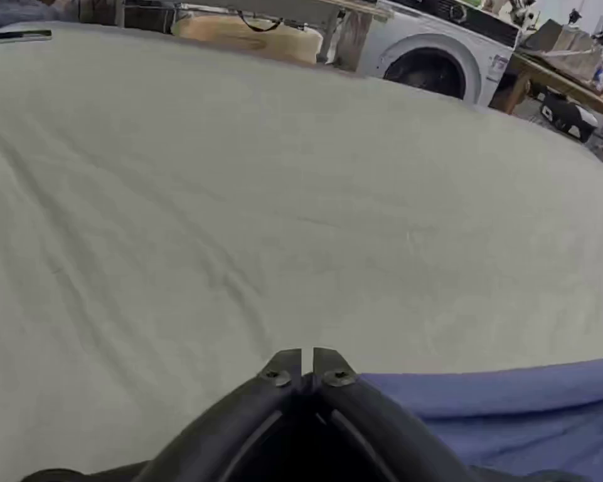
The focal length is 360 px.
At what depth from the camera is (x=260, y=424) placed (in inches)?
3.17

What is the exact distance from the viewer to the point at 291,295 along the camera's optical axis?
307mm

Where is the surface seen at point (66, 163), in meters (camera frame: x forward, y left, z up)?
(0.342, 0.266, 0.080)

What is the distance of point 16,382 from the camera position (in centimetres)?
18.5

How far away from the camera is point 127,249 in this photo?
292mm

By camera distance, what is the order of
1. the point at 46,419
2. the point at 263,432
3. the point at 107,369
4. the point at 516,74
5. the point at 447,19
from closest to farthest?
the point at 263,432 < the point at 46,419 < the point at 107,369 < the point at 447,19 < the point at 516,74

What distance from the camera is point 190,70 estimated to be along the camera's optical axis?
0.62 metres

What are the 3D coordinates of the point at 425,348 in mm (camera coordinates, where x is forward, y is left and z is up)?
(297, -108, -97)

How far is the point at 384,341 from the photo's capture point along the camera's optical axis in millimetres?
294

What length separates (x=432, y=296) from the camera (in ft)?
1.12

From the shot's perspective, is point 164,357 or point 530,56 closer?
point 164,357

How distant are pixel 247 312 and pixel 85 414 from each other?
0.15 meters

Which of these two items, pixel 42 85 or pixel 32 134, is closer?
pixel 32 134

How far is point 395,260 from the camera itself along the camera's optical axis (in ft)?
1.21

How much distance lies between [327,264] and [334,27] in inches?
42.15

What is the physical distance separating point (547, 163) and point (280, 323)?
0.82 metres

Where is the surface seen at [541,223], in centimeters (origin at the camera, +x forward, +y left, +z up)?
(50.7, -39.7, 1.8)

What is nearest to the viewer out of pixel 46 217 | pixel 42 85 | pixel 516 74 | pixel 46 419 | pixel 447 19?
pixel 46 419

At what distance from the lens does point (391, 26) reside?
1.04 meters

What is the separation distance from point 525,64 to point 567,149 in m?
0.43

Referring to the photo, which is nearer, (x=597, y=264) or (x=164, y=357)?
(x=164, y=357)

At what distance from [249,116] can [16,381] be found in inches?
18.28

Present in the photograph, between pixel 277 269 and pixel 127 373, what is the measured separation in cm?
15.7
